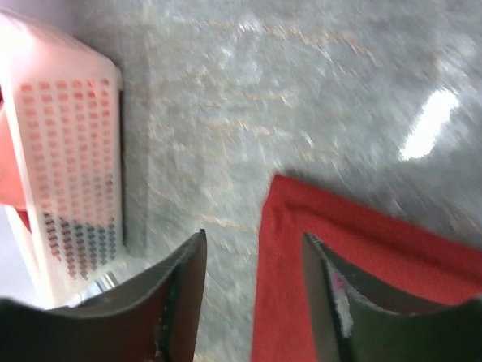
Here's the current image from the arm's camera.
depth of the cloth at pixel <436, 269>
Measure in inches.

roughly 5.3 inches

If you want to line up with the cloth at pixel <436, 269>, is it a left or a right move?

right

